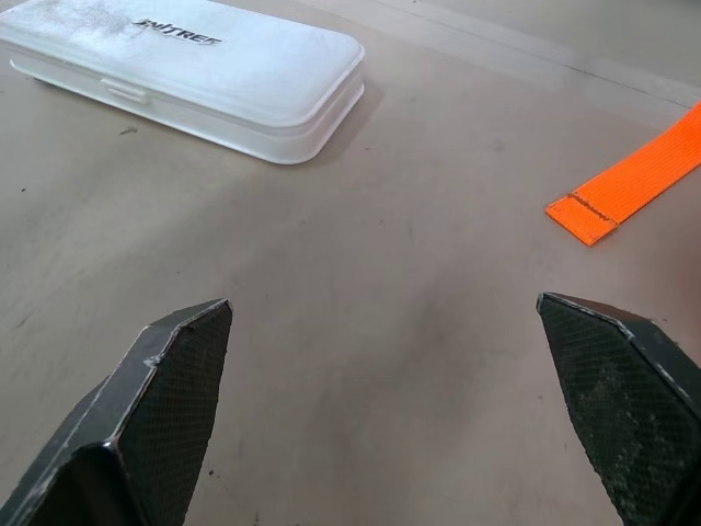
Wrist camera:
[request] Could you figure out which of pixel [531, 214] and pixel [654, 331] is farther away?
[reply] Pixel [531, 214]
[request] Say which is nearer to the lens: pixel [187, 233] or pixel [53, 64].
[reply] Pixel [187, 233]
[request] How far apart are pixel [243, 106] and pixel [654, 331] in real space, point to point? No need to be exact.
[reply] About 6 inches
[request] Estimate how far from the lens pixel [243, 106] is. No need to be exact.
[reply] About 7 inches
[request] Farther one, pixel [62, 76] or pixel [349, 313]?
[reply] Pixel [62, 76]
